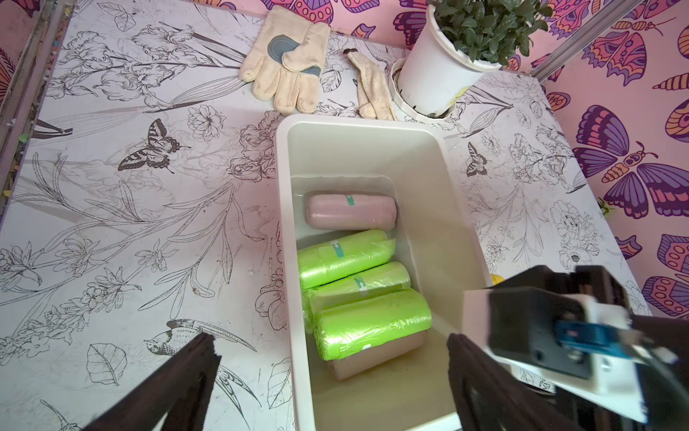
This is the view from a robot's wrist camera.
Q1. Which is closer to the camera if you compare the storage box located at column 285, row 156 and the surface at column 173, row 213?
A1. The storage box located at column 285, row 156.

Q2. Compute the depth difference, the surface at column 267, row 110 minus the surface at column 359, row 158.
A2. About 90 millimeters.

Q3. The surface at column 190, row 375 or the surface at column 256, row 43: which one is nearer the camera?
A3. The surface at column 190, row 375.

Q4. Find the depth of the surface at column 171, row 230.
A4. About 317 millimeters.

